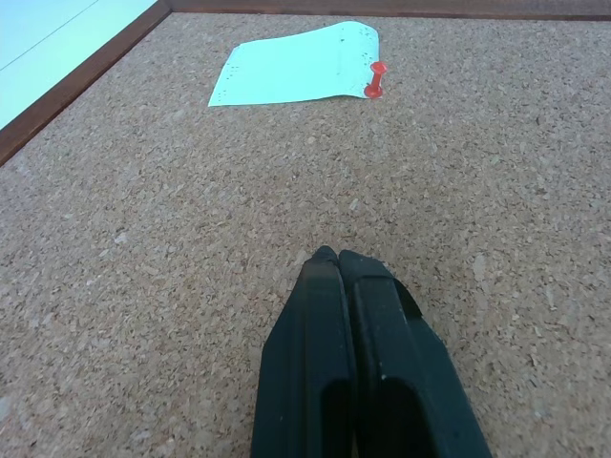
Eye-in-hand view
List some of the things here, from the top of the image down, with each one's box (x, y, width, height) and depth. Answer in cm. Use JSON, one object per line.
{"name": "light green paper", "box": [208, 21, 171, 86], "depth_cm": 17.2}
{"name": "red push pin", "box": [365, 61, 23, 37], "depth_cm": 15.5}

